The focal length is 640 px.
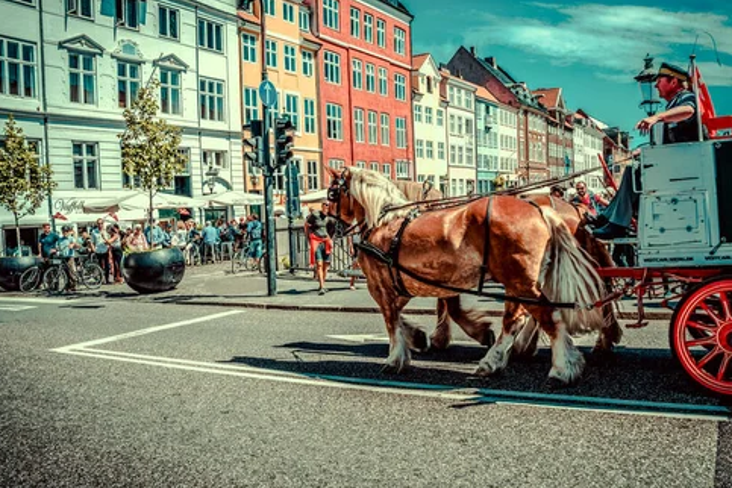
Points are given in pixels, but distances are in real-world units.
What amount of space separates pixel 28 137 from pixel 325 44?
20055 millimetres

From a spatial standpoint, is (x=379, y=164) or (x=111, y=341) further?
(x=379, y=164)

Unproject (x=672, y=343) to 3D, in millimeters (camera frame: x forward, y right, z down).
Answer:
(4956, 2443, 792)

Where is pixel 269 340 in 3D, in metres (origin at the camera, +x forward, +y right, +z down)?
(8.88, -1.33, 1.33)

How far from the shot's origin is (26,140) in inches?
1010

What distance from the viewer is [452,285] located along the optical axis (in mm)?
6105

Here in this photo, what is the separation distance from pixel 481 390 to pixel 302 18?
3786cm

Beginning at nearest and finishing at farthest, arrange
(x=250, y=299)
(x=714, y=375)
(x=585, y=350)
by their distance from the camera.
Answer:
(x=714, y=375) < (x=585, y=350) < (x=250, y=299)

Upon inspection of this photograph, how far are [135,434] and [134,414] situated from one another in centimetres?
58

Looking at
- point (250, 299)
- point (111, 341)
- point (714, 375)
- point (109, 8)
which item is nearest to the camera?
point (714, 375)

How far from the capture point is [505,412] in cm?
494

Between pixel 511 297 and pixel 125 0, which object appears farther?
pixel 125 0

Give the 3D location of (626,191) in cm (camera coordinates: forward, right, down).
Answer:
(530, 222, -44)

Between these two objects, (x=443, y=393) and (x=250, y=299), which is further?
(x=250, y=299)

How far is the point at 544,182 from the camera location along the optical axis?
5959 mm

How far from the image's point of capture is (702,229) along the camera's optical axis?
187 inches

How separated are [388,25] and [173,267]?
121 ft

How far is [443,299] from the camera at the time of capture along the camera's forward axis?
737 cm

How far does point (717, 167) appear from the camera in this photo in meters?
4.66

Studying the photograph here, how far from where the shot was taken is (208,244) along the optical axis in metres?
25.5

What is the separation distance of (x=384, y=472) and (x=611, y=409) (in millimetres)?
1990

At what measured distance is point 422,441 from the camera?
4437 mm

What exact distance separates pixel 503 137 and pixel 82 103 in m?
49.3
